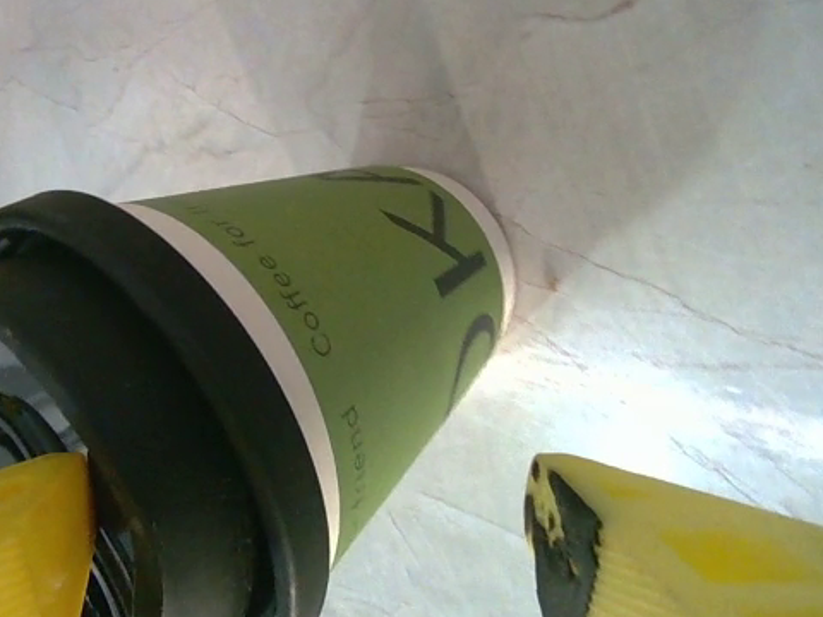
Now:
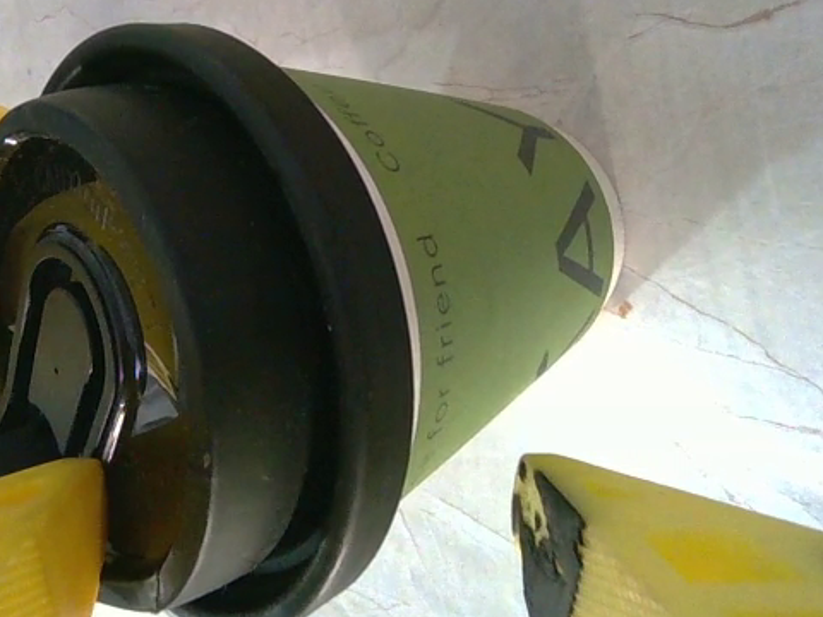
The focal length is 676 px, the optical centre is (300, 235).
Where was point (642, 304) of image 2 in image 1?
[568, 275]
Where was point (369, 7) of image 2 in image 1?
[291, 41]
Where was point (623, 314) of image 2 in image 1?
[555, 288]
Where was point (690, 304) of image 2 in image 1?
[610, 269]
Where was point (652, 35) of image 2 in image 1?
[538, 33]
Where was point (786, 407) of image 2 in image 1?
[706, 349]
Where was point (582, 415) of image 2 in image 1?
[535, 389]
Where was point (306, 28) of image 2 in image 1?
[237, 68]
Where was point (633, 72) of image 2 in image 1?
[528, 68]
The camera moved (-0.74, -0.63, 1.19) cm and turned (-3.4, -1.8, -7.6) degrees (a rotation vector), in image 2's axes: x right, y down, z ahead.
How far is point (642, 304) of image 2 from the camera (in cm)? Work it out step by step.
In image 1: (568, 275)
Lens distortion: small
With the camera's turn undone = (568, 275) rotated by (3.4, 1.8, 7.6) degrees = (587, 272)
Shift in x = 587 - 642 = -55 px
Pixels from centre = 587 - 300 = 287 px
Depth = (focal length × move right - pixels from centre × move ahead) / shift = (676 × (-0.74) - 287 × 1.19) / (-55) = (-500.24 - 341.53) / (-55) = -841.77 / (-55) = 15.3 cm
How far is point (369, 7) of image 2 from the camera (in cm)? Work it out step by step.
In image 1: (291, 41)
Lens distortion: small
With the camera's turn undone = (291, 41) rotated by (3.4, 1.8, 7.6) degrees = (341, -1)
Shift in x = 341 - 369 = -28 px
Pixels from centre = 341 - 300 = 41 px
Depth = (focal length × move right - pixels from centre × move ahead) / shift = (676 × (-0.74) - 41 × 1.19) / (-28) = (-500.24 - 48.79) / (-28) = -549.03 / (-28) = 19.6 cm
